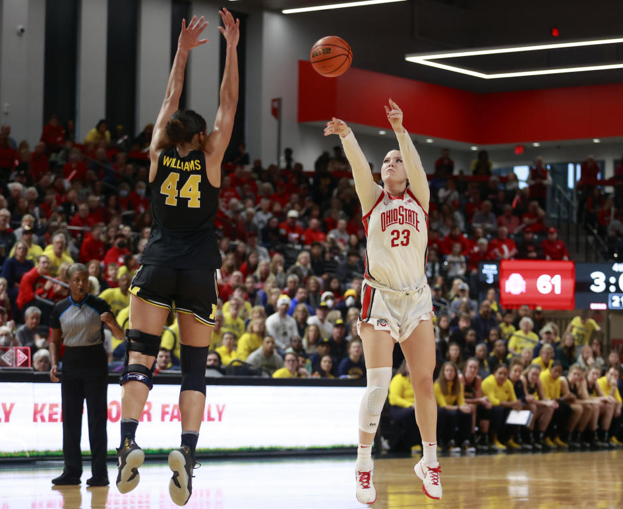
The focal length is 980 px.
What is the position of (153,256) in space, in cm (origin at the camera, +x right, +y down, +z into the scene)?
(-84, 1, 522)

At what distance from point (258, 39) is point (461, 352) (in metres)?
12.4

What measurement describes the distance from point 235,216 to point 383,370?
12.2 meters

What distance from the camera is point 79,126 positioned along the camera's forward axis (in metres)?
21.9

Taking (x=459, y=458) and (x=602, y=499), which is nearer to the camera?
(x=602, y=499)

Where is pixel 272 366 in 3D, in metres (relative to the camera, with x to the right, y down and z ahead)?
(-0.51, 1.48, 12.93)

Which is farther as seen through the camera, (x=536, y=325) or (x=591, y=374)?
(x=536, y=325)

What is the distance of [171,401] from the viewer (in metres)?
11.0

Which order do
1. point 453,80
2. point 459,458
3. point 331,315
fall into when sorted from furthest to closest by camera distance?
1. point 453,80
2. point 331,315
3. point 459,458

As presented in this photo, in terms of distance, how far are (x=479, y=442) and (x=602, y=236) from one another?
10.7m

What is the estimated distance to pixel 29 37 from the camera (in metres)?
20.9

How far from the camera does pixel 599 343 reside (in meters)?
18.4

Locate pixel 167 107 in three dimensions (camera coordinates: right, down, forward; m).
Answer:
(-0.79, -0.80, 5.36)

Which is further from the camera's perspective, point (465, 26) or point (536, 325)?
point (465, 26)

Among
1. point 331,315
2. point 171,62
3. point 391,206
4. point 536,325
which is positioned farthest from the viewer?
point 171,62

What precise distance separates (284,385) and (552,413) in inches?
221

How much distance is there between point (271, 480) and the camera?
877 cm

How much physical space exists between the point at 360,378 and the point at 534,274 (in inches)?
202

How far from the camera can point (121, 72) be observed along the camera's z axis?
22909 mm

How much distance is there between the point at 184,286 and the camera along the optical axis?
521 centimetres

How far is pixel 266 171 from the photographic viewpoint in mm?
22110

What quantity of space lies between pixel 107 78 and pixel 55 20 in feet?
5.91

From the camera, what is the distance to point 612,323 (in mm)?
23960
